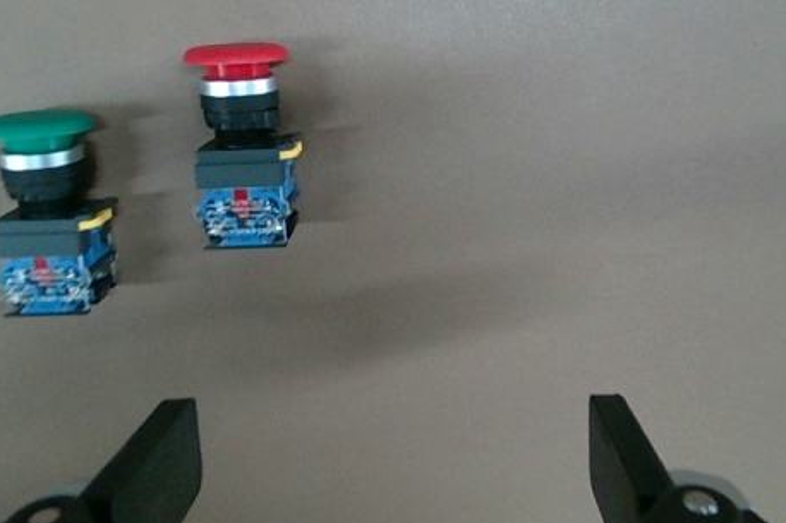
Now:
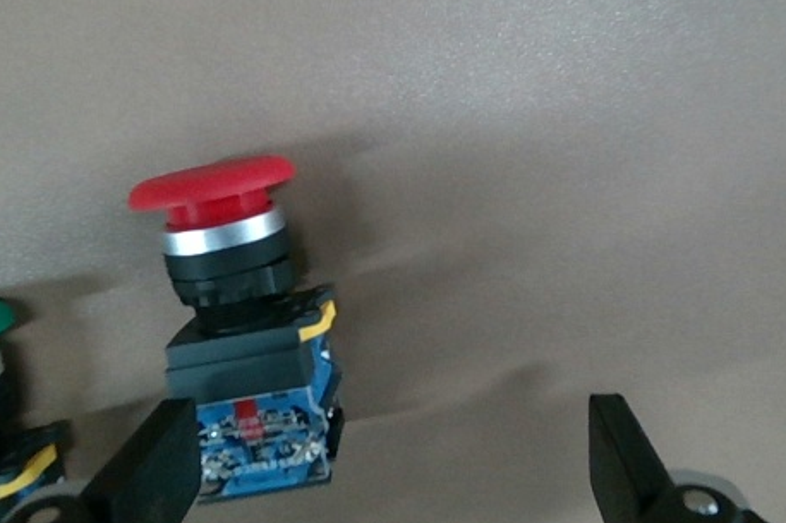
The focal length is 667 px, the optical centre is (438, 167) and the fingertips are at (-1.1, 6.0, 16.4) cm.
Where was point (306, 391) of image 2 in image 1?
[279, 189]
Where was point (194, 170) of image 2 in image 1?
[225, 45]
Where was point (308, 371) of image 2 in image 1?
[281, 179]
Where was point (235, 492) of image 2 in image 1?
[228, 245]
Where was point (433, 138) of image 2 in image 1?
[381, 48]
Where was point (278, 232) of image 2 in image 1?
[273, 91]
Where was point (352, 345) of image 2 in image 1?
[311, 174]
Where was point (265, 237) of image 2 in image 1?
[265, 93]
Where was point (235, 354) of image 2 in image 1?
[238, 161]
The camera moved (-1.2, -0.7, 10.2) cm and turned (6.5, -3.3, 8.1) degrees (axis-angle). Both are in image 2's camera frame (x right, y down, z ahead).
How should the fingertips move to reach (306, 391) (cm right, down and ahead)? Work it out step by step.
In image 1: (279, 189)
Lens distortion: small
Without the rotation = (279, 189) rotated by (-6.5, 3.3, -8.1) degrees = (327, 284)
Parallax in y = 284 - 391 = -107 px
Pixels from centre = 284 - 167 = 117 px
Depth = (focal length × move down - pixels from centre × move ahead) / parallax = (667 × (-0.7) - 117 × 10.2) / (-107) = (-466.9 - 1193.4) / (-107) = -1660.3 / (-107) = 15.5 cm
Right of the camera = (x - centre x) × depth / focal length = (306 - 438) × 15.5 / 667 = -3.1 cm
Down from the camera = (y - centre y) × depth / focal length = (391 - 167) × 15.5 / 667 = 5.2 cm
Offset = (right, down, depth) - fingertips = (-3.1, 5.2, 15.5) - (-1.1, 6.0, 16.4) = (-2.0, -0.8, -0.9) cm
If I closed now, would that point be between the fingertips? yes
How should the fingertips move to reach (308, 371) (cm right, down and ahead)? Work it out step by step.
In image 1: (281, 179)
Lens distortion: small
Without the rotation = (281, 179) rotated by (-6.5, 3.3, -8.1) degrees = (328, 274)
Parallax in y = 274 - 371 = -97 px
Pixels from centre = 274 - 167 = 107 px
Depth = (focal length × move down - pixels from centre × move ahead) / parallax = (667 × (-0.7) - 107 × 10.2) / (-97) = (-466.9 - 1091.4) / (-97) = -1558.3 / (-97) = 16.1 cm
Right of the camera = (x - centre x) × depth / focal length = (308 - 438) × 16.1 / 667 = -3.1 cm
Down from the camera = (y - centre y) × depth / focal length = (371 - 167) × 16.1 / 667 = 4.9 cm
Offset = (right, down, depth) - fingertips = (-3.1, 4.9, 16.1) - (-1.1, 6.0, 16.4) = (-2.0, -1.1, -0.3) cm
If I closed now, would that point be between the fingertips? maybe
